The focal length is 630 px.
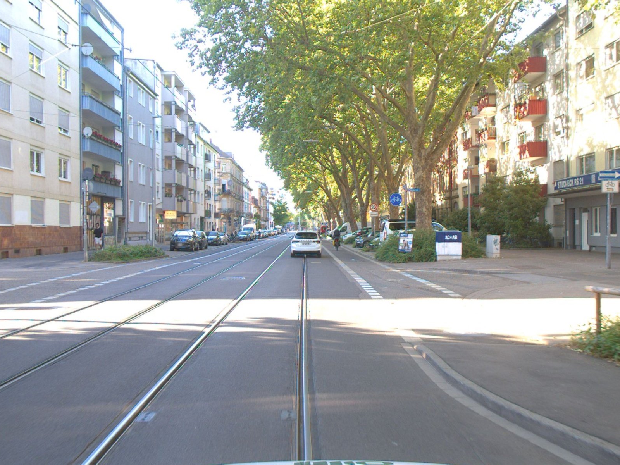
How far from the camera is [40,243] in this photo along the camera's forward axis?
117 feet

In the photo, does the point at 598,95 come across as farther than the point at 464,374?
Yes

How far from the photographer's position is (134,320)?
426 inches

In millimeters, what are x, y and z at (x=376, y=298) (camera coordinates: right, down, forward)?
(1468, 1404, 13873)

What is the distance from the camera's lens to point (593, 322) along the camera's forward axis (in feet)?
27.3

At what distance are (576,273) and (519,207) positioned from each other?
21.6m

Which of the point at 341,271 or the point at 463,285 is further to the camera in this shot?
the point at 341,271

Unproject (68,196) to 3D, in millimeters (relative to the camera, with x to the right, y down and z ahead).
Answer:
(-15433, -2179, 39949)

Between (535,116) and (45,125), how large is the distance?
32.5m

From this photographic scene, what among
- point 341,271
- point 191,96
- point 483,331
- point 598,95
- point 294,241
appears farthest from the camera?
point 191,96

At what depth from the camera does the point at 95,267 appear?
27.3 meters

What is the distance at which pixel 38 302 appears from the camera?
1416 centimetres

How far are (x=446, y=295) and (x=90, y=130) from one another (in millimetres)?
34128

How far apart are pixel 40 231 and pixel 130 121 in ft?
68.3

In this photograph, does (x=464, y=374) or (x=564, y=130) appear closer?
(x=464, y=374)

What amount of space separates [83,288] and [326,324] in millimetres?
9746

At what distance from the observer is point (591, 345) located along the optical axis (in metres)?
8.01

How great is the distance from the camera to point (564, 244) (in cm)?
4007

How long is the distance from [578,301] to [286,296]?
20.4 feet

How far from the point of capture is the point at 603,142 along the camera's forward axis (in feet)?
116

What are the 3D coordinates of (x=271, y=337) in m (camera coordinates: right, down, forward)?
(-0.56, 1.43, 8.92)

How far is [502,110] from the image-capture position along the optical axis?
176ft

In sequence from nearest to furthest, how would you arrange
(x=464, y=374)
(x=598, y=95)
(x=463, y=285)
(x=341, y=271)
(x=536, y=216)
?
(x=464, y=374) < (x=463, y=285) < (x=341, y=271) < (x=598, y=95) < (x=536, y=216)
